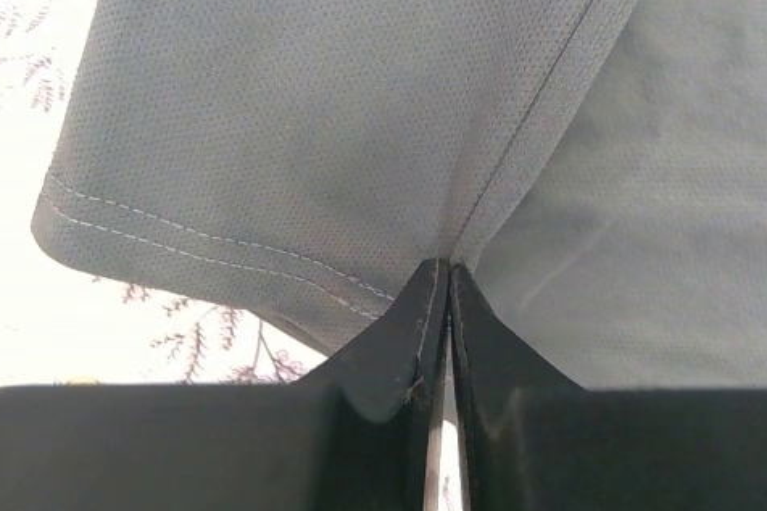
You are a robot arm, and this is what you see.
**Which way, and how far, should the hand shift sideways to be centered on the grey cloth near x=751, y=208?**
That's 2.9 inches to the right.

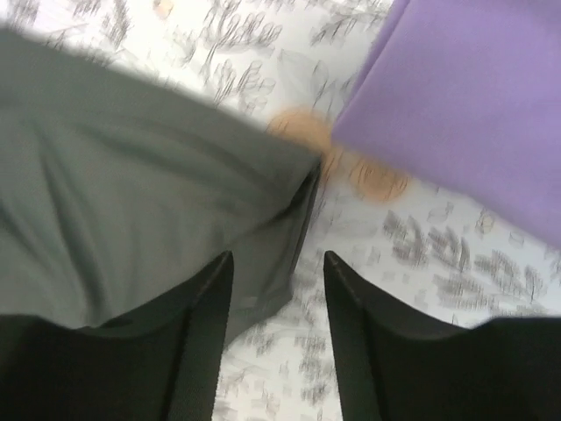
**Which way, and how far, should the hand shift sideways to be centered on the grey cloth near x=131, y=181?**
That's 3.1 inches to the left.

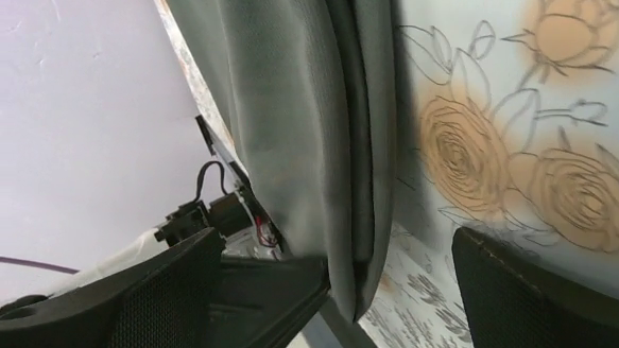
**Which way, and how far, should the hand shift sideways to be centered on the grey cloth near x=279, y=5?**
That's 0.7 inches to the left.

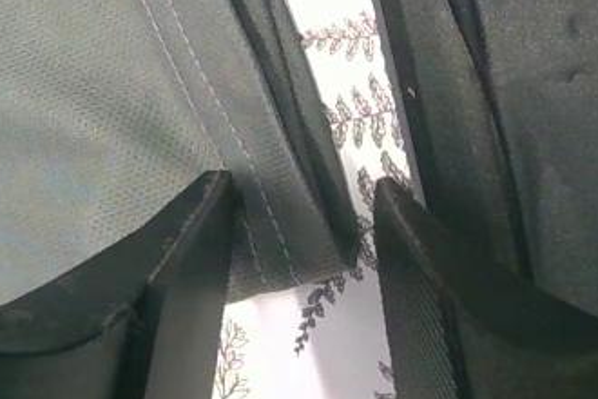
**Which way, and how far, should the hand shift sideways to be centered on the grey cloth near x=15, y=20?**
That's 2.7 inches to the left.

